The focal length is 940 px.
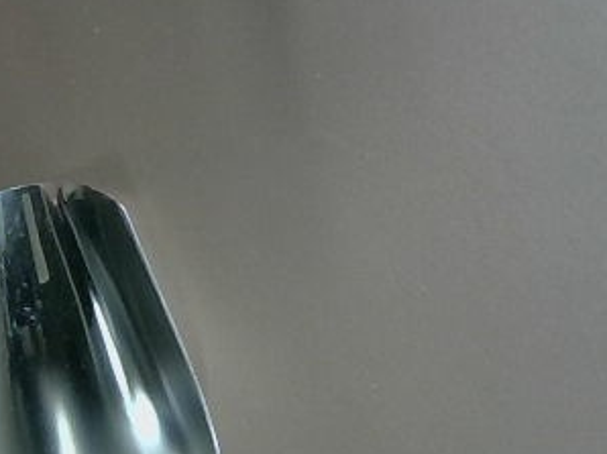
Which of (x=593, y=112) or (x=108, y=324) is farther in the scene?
(x=593, y=112)

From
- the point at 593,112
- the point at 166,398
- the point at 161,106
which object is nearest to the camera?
the point at 166,398

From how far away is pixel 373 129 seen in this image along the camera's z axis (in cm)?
34.3

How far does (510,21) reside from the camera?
348mm

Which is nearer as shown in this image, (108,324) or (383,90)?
(108,324)

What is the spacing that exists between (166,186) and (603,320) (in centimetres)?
17.1

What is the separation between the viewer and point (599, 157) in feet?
1.16

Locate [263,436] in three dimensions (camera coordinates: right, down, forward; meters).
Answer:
(-0.015, 0.076, 0.342)

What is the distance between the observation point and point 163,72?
1.088ft

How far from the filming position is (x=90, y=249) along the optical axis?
12.38 inches

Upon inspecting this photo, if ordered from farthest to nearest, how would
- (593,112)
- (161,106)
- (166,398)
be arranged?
(593,112)
(161,106)
(166,398)

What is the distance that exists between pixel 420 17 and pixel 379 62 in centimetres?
2.2

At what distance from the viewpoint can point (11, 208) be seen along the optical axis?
1.041 ft

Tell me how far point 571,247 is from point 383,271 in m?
0.07

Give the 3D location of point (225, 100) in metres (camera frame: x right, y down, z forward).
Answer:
(-0.028, -0.045, 0.335)

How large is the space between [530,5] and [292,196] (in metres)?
0.11

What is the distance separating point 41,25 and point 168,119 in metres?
0.05

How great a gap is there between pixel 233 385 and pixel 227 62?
0.382ft

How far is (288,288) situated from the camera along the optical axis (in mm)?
341

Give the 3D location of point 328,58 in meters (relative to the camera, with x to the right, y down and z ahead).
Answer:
(0.009, -0.061, 0.339)

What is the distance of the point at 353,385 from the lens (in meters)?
0.35

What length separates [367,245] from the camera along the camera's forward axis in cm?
34.4

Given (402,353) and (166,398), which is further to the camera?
(402,353)
